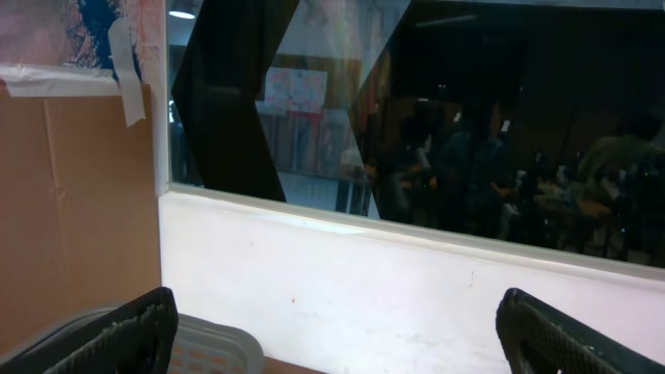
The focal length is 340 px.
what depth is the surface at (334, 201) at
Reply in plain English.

The surface at (334, 201) appears at a camera distance of 72.2 centimetres.

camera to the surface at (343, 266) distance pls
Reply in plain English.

The distance between the camera and the surface at (343, 266) comes out to 71.2 centimetres.

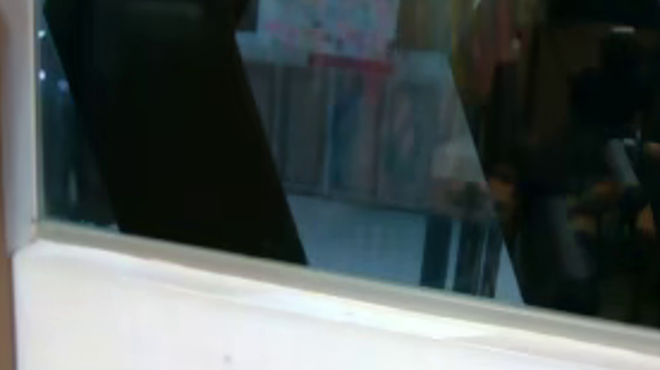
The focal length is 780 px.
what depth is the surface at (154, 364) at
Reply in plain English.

The surface at (154, 364) appears at a camera distance of 76.9 centimetres.

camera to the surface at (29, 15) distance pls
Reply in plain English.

The distance between the camera and the surface at (29, 15) comes out to 71.8 centimetres.

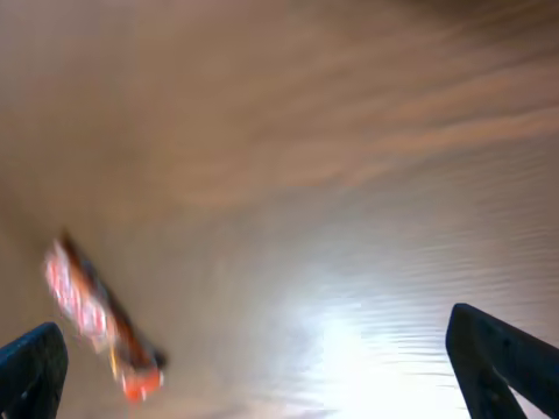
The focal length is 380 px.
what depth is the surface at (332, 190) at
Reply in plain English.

The surface at (332, 190) appears at a camera distance of 28.1 centimetres.

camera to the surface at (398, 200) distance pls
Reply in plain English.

The distance between the camera and the surface at (398, 200) comes out to 27.0 centimetres.

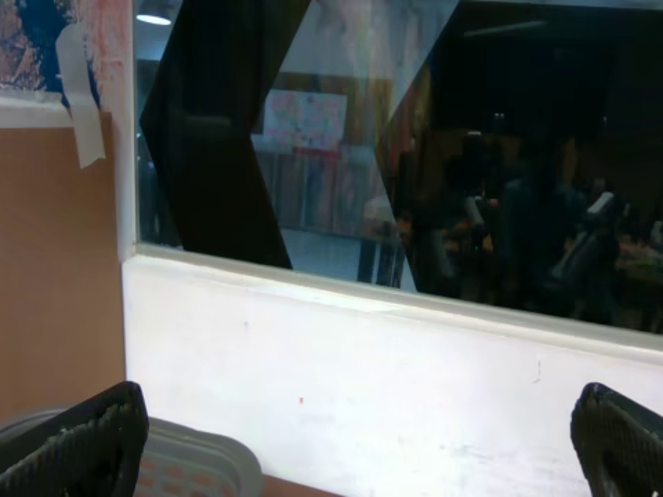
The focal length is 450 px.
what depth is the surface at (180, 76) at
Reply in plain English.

The surface at (180, 76) appears at a camera distance of 66.1 centimetres.

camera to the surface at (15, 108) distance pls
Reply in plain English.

The distance between the camera and the surface at (15, 108) comes out to 55.2 centimetres.

